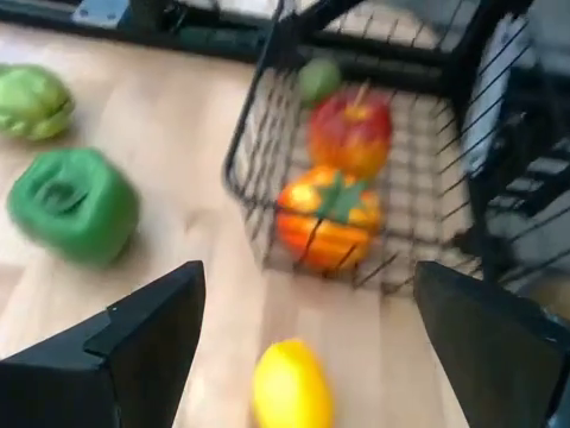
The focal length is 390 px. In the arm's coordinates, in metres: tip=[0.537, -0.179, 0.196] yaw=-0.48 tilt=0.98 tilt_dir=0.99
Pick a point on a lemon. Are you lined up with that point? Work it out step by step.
Lemon: at (292, 400)
Going straight down, the gripper lands at: (257, 396)
Offset right in the picture ≈ 0.019 m
Offset up in the picture ≈ -0.004 m
Picture right, in the arm's axes = (cos(yaw), sin(yaw)) = (cos(-0.48), sin(-0.48)) = (0.887, -0.462)
Picture up, in the arm's axes = (-sin(yaw), cos(yaw)) = (0.462, 0.887)
Move = offset right × picture right + offset up × picture up = 0.019 × (0.887, -0.462) + (-0.004) × (0.462, 0.887) = (0.015, -0.012) m
Target = tip + move = (0.537, -0.179) + (0.015, -0.012) = (0.552, -0.191) m
Length of the move = √(0.015² + (-0.012)²) = 0.019 m
Lined up (within 0.02 m)? 0.019 < 0.02, so yes
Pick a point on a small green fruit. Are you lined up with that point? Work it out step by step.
Small green fruit: at (318, 82)
Going straight down, the gripper lands at: (257, 396)
Offset right in the picture ≈ 0.055 m
Offset up in the picture ≈ 0.304 m
Picture right, in the arm's axes = (cos(yaw), sin(yaw)) = (cos(-0.48), sin(-0.48)) = (0.887, -0.462)
Picture up, in the arm's axes = (-sin(yaw), cos(yaw)) = (0.462, 0.887)
Move = offset right × picture right + offset up × picture up = 0.055 × (0.887, -0.462) + 0.304 × (0.462, 0.887) = (0.189, 0.244) m
Target = tip + move = (0.537, -0.179) + (0.189, 0.244) = (0.726, 0.065) m
Length of the move = √(0.189² + 0.244²) = 0.309 m
Lined up (within 0.02 m)? 0.309 ≥ 0.02, so no
